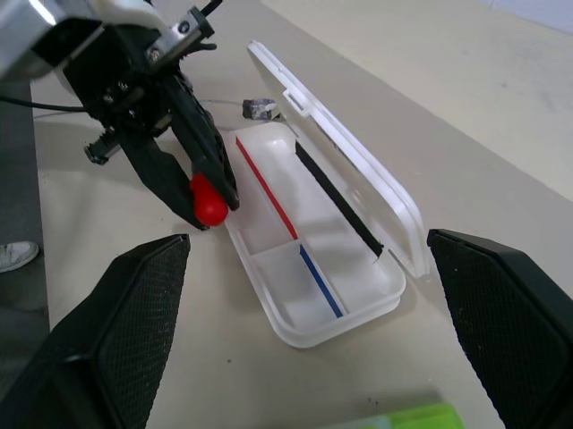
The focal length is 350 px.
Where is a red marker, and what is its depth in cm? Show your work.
Position in the image: (211, 209)
Opposite edges: (194, 209), (217, 192)
Span in the image = sqrt((217 - 194)^2 + (209 - 192)^2) = 29 px
Actual span: about 1.5 cm
Distance = focal length * actual span / span in the image = 350 * 1.5 / 29 = 18.1 cm
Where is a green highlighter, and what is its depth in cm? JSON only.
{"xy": [444, 413], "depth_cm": 16.1}
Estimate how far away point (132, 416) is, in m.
0.064
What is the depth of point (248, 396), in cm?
17.7
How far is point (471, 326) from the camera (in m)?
0.079
